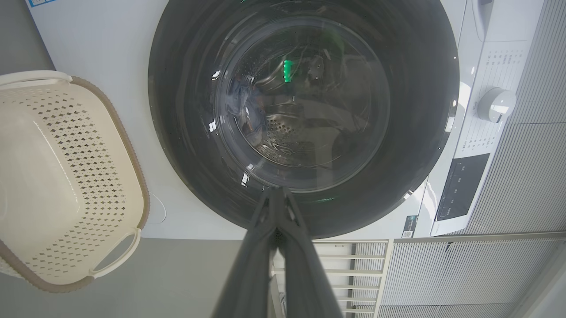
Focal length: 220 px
The estimated depth of the spot at pixel (88,266) from the camera is 33 cm.
Between the spot at pixel (269,166) and the spot at pixel (263,82), the one lying at greater depth is the spot at pixel (269,166).
Along the camera's viewing axis, the spot at pixel (161,258) is 68 cm out.
The camera sees the spot at pixel (443,130) at a depth of 33 cm.
Going straight from the spot at pixel (88,266) to the spot at pixel (263,82) covers 42 cm.
Relative to the camera, the spot at pixel (423,206) sits at a depth of 45 cm.
